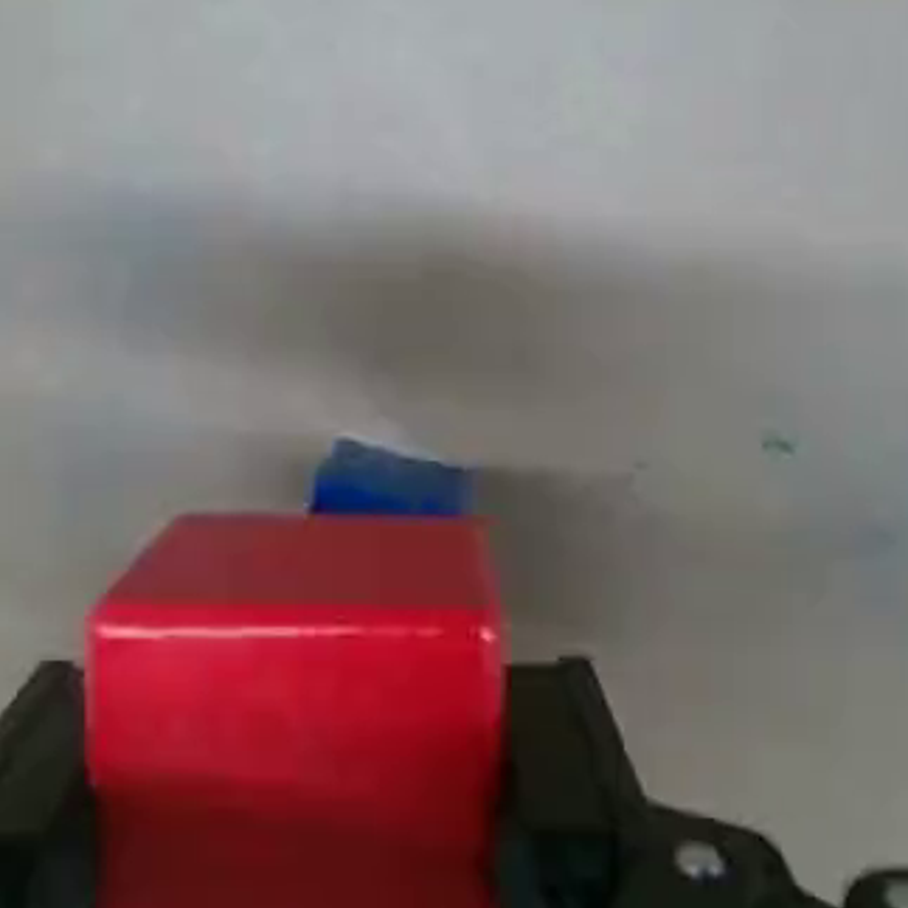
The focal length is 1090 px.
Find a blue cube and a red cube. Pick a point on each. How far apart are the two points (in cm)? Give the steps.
Blue cube: at (383, 482), depth ≈ 23.1 cm
Red cube: at (296, 751), depth ≈ 11.9 cm
Difference in the image plane ≈ 1.9 cm
Depth difference = 23.1 - 11.9 = 11.2 cm
Total distance = √(difference in the image plane² + depth difference²) = √(1.9² + 11.2²) = 11.4 cm
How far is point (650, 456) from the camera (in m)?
0.244
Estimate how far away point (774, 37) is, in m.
0.229
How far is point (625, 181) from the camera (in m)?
0.235
